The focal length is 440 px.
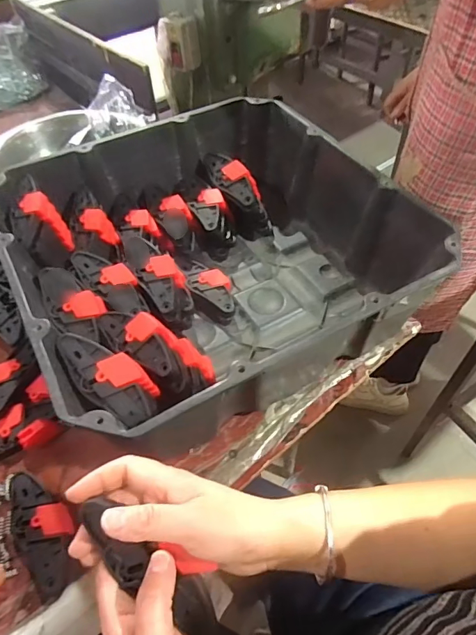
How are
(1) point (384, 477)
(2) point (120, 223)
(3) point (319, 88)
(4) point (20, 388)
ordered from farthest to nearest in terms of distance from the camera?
(3) point (319, 88), (1) point (384, 477), (2) point (120, 223), (4) point (20, 388)

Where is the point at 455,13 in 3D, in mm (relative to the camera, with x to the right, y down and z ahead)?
(282, -393, 582)

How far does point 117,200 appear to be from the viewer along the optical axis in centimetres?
66.4

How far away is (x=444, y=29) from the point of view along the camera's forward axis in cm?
60.6

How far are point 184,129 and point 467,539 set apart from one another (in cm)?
62.1

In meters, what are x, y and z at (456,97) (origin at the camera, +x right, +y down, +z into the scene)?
(0.300, -0.302, 0.614)

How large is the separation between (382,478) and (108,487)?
1.01 m

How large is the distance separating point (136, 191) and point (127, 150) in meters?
0.06

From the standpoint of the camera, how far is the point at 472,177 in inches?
26.03

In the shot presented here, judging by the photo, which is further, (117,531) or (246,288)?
(246,288)

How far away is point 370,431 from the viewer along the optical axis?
122.6 cm

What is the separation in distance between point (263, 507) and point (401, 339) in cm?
35.3

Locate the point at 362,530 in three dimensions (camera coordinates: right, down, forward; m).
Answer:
(0.088, 0.150, 0.306)

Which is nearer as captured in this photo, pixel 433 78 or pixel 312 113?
pixel 433 78

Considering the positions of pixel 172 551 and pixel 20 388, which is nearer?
pixel 172 551

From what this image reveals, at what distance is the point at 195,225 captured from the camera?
2.172 ft

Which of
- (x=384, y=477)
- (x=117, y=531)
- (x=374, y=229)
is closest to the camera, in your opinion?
(x=117, y=531)

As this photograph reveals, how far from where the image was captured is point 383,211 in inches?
22.02

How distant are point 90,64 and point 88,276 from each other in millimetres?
572

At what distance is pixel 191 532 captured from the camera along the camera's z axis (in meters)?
0.27

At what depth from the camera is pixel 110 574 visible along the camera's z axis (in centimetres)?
30.0

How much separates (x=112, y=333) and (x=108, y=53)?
0.63m

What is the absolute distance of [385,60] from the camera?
2202 millimetres
